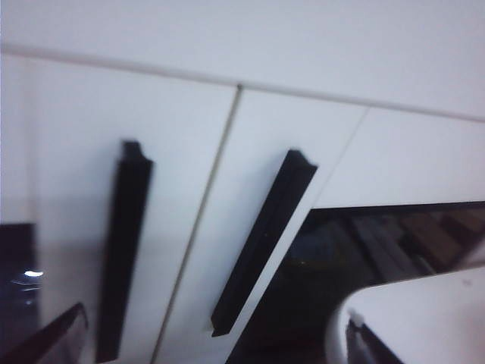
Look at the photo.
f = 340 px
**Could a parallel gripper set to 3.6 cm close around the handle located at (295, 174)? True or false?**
true

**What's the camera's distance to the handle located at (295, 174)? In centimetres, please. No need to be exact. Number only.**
16

